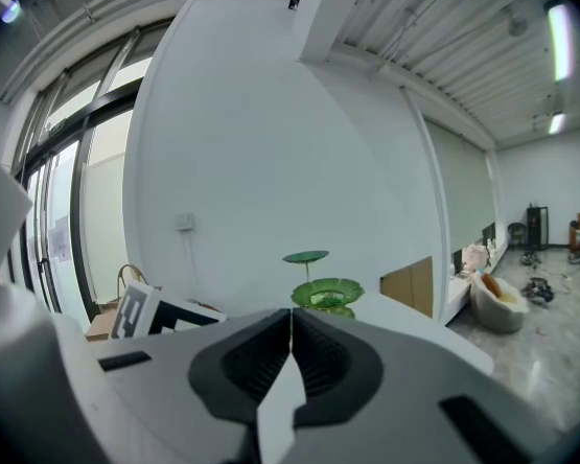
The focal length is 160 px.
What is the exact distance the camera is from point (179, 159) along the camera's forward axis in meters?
0.694

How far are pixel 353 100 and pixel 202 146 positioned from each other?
43.23 inches

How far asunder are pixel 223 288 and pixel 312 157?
0.860 m

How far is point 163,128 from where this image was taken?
66.4 cm

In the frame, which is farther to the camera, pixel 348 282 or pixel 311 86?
pixel 311 86

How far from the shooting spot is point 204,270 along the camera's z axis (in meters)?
0.722

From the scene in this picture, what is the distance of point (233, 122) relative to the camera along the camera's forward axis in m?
0.749

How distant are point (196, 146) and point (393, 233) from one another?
1.316m

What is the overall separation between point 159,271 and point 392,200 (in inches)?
58.08

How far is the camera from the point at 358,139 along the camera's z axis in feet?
2.992

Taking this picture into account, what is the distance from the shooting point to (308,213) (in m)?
0.832

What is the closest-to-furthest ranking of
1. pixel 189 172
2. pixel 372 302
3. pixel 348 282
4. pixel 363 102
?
pixel 348 282
pixel 372 302
pixel 189 172
pixel 363 102

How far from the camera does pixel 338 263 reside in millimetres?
866

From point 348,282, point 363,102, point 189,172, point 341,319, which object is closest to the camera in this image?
point 341,319

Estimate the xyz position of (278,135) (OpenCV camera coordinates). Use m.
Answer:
(-0.066, -0.544, 0.800)

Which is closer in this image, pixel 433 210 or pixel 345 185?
pixel 345 185

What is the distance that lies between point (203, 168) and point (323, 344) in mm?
888

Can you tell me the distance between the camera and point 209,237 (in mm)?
731

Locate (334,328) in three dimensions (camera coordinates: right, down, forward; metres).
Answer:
(0.023, 0.051, 0.073)

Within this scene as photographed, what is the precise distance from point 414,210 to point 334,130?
83.9 cm

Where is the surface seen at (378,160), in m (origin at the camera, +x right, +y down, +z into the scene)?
(0.614, -0.495, 0.944)

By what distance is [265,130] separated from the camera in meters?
0.786
